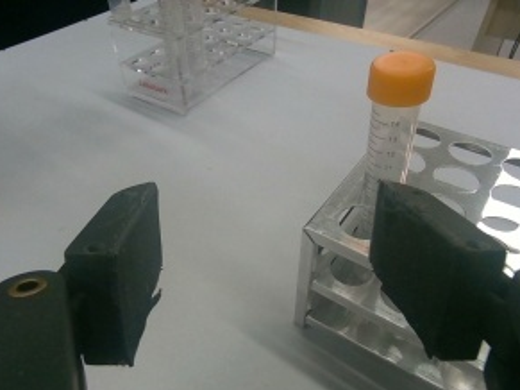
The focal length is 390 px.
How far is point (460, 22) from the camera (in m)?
2.346
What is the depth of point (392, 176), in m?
0.153
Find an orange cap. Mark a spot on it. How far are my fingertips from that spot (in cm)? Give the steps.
Where the fingertips would meet: at (269, 237), depth ~ 11.2 cm
Orange cap: at (401, 77), depth ~ 12.5 cm
Forward = object depth - fingertip depth = 12.5 - 11.2 = 1.3 cm
Right of the fingertips ~ 4.4 cm
Down from the fingertips ~ -5.1 cm
Straight-line distance = sqrt(forward**2 + right**2 + down**2) = sqrt(1.3**2 + 4.4**2 + (-5.1)**2) = 6.9 cm
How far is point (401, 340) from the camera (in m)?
0.180
